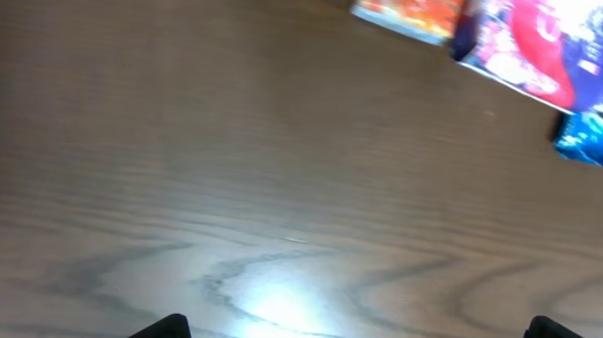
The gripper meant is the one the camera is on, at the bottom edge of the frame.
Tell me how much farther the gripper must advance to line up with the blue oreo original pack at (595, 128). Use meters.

0.237 meters

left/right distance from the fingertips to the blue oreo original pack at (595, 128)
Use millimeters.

Right by 201 millimeters

